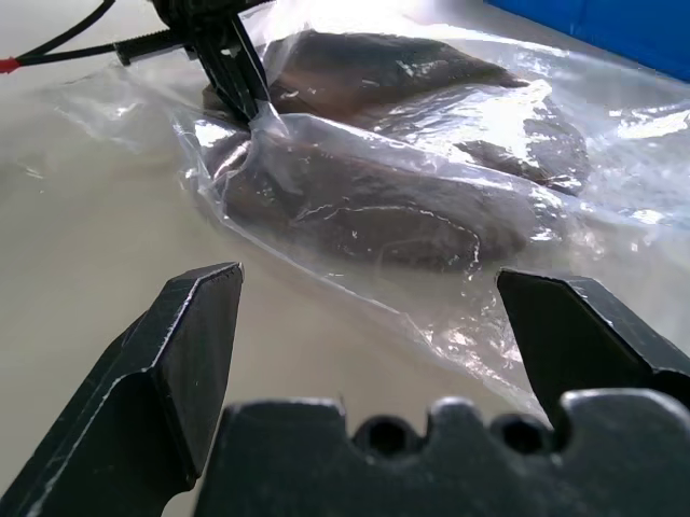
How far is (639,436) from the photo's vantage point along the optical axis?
0.158 ft

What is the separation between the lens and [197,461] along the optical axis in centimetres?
6.7

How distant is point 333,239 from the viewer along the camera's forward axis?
0.576 feet

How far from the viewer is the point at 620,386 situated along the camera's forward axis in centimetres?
6.2

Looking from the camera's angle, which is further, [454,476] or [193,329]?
[193,329]

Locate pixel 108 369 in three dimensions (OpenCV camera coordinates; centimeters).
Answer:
(-3.2, 1.6, 5.9)

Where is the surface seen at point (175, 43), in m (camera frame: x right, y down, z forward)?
(-0.090, -0.117, 0.231)

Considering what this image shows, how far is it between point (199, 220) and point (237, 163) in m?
0.035

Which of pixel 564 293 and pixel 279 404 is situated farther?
pixel 564 293

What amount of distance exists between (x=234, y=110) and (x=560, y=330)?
0.681 feet

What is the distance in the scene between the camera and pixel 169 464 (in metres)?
0.065

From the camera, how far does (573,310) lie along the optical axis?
7.2 centimetres

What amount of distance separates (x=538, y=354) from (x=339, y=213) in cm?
11.1

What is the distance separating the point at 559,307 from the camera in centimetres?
7.6

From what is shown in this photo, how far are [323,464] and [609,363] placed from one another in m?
0.047

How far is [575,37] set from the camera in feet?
1.057

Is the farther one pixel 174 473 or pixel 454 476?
pixel 174 473

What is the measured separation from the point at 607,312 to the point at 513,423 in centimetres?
3.0

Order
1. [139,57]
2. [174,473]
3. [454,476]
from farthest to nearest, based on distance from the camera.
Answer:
[139,57], [174,473], [454,476]

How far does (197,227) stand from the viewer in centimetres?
19.8

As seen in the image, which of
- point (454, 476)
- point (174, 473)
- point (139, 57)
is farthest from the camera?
point (139, 57)

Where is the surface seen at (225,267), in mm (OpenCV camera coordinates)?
(-25, 2, 92)
